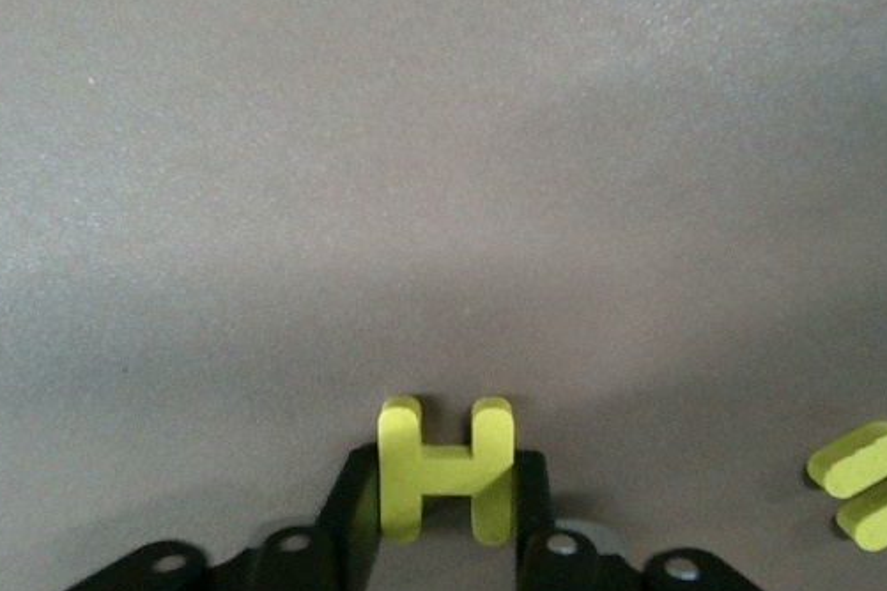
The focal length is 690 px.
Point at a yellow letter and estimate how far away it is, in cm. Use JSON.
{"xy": [418, 469], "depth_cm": 14.5}
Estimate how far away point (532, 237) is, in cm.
15.0
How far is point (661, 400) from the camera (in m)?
0.15
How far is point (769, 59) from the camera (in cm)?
14.5
